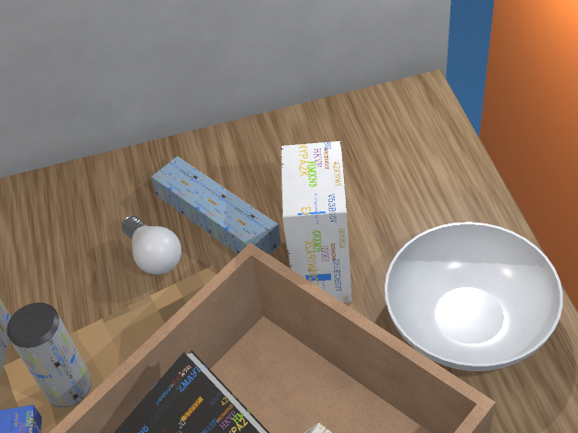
(1) Of the box at [316, 215] and the spot at pixel [355, 274], which one is farther from the camera? Use a full sentence.
Solution: Between the box at [316, 215] and the spot at pixel [355, 274], the one that lies farther from the camera is the spot at pixel [355, 274].
(2) please estimate depth for the spot at pixel [541, 340]
Roughly is fine. Use a full sentence.
Solution: From the lens, the spot at pixel [541, 340] is about 94 cm away.
(3) Determine the distance from the box at [316, 215] to the can at [49, 354]. Roughly is fine. Use a full sentence.
Solution: A straight line from the box at [316, 215] to the can at [49, 354] would be 30 cm long.
(4) Give the depth of the spot at pixel [402, 273] relative to the camera. Roughly is fine. Use a full sentence.
Solution: From where the picture was taken, the spot at pixel [402, 273] is about 101 cm away.
(5) At what distance from the camera does the can at [49, 354] appear? Roughly is fine. Use a full sentence.
Solution: Looking through the camera, the can at [49, 354] is about 89 cm away.
(6) Depth of the spot at pixel [36, 284] from the viewer? Roughly is fine. Use a full sentence.
Solution: Along the camera's viewing axis, the spot at pixel [36, 284] is 109 cm out.
